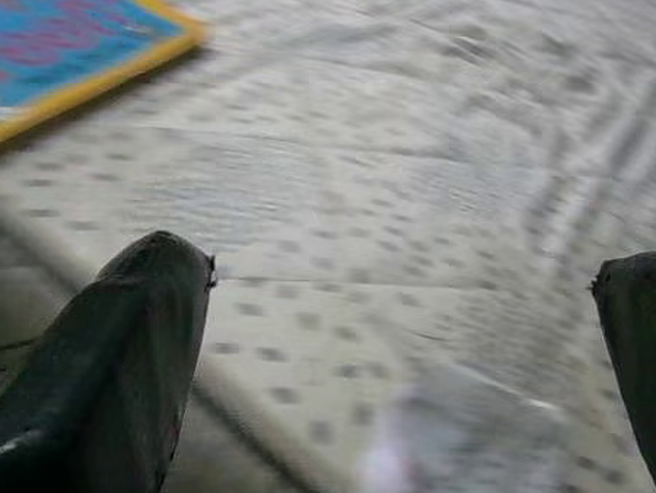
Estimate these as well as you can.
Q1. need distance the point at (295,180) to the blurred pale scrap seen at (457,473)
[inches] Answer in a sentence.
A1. I'd say 6.2 in.

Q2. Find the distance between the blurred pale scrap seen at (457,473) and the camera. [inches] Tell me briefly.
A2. Maybe 7.9 in.

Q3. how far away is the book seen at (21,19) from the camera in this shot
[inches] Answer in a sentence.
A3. It's 12.4 in away.

